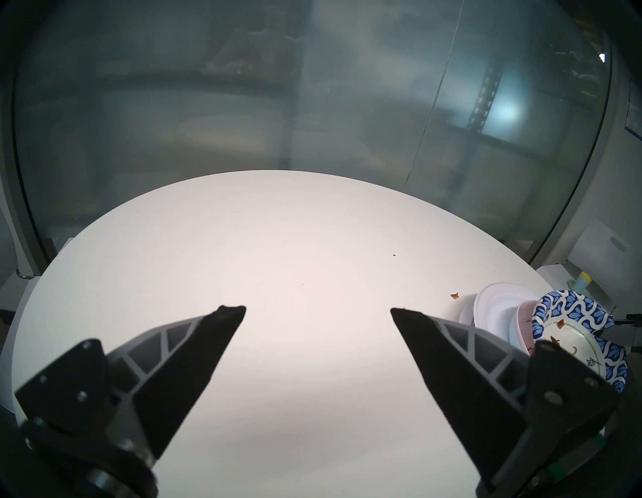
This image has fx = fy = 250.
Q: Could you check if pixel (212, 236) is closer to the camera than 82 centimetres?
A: Yep.
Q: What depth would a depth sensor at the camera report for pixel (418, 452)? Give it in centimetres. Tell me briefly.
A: Around 18.6 centimetres.
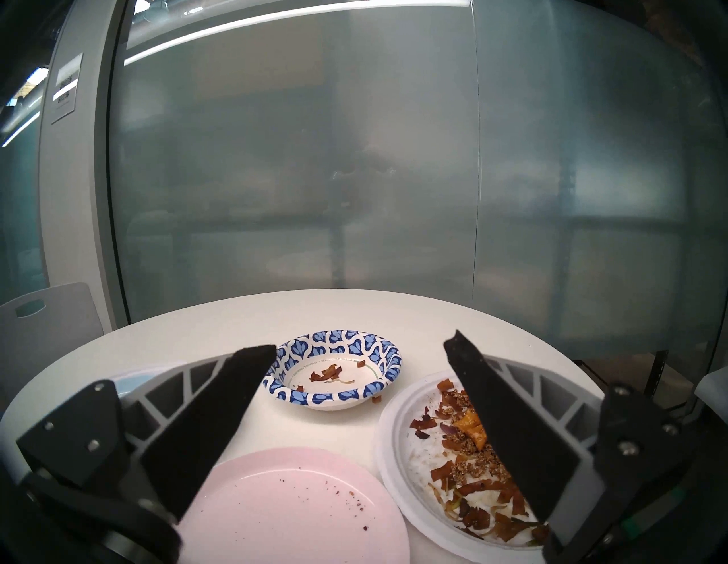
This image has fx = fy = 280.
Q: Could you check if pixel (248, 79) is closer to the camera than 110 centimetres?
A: Yep.
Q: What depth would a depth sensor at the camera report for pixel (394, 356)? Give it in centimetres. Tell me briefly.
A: Around 35.6 centimetres.
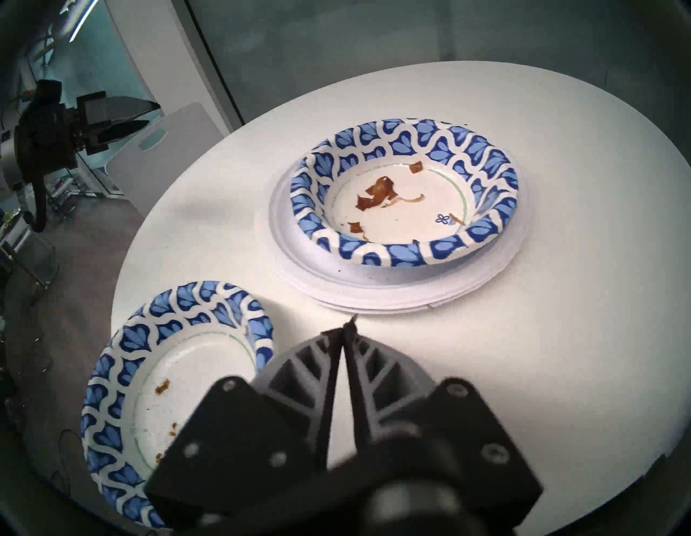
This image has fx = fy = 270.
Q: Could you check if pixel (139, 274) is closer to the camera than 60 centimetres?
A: Yep.
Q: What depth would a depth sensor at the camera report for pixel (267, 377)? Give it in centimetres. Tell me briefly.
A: Around 8.1 centimetres.
